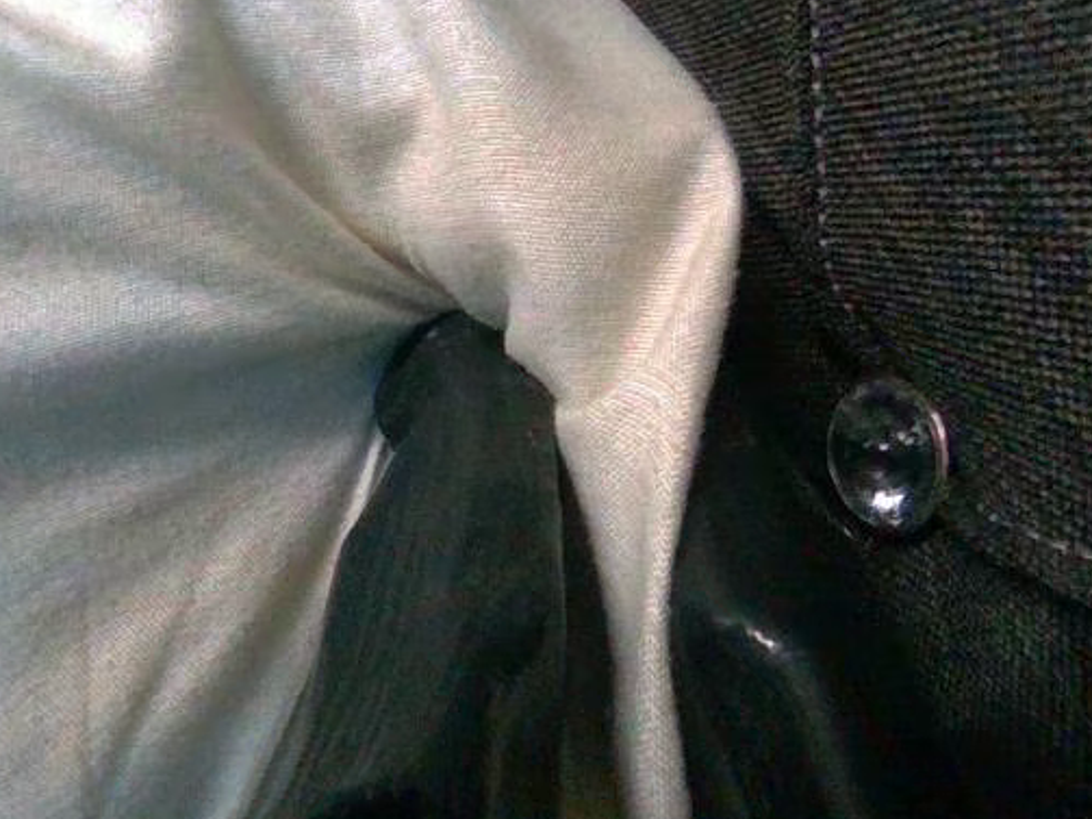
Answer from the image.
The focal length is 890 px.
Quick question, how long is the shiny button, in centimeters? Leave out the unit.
1.4
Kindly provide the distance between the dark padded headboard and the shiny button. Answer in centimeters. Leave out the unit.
3.2
